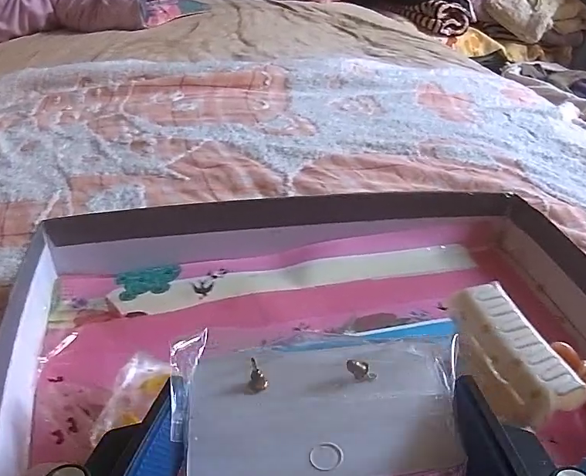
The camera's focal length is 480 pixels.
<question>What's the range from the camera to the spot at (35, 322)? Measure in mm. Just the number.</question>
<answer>204</answer>
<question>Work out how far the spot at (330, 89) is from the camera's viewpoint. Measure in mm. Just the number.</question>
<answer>579</answer>
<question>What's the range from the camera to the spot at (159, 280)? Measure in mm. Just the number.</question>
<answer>255</answer>
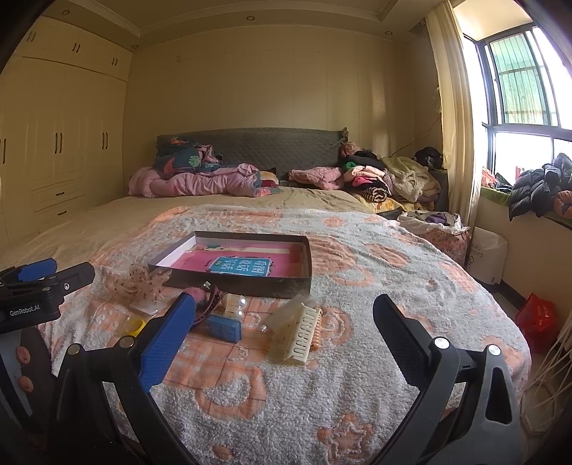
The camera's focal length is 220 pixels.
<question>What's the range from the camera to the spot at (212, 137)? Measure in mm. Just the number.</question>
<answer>2154</answer>
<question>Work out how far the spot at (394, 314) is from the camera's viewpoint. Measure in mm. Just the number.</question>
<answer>84</answer>
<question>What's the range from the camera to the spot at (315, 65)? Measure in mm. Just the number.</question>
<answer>2010</answer>
